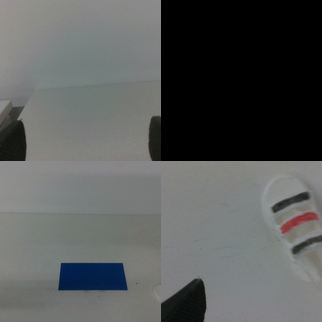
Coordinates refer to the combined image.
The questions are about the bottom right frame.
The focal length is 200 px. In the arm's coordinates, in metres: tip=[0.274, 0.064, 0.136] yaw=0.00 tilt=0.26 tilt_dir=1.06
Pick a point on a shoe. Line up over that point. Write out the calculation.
Shoe: at (298, 232)
Where the gripper would land: (248, 257)
Offset right in the image ≈ 0.046 m
Offset up in the image ≈ 0.032 m
Image right, in the arm's axes = (cos(yaw), sin(yaw)) = (cos(0.00), sin(0.00)) = (1.000, 0.000)
Image up, in the arm's axes = (-sin(yaw), cos(yaw)) = (0.000, 1.000)
Move = offset right * image right + offset up * image up = 0.046 * (1.000, 0.000) + 0.032 * (0.000, 1.000) = (0.046, 0.032) m
New position = tip + move = (0.274, 0.064) + (0.046, 0.032) = (0.320, 0.096) m
Distance to move = sqrt(0.046^2 + 0.032^2) = 0.056 m
Lined up before the move (within 0.02 m)? 0.056 >= 0.02, so no
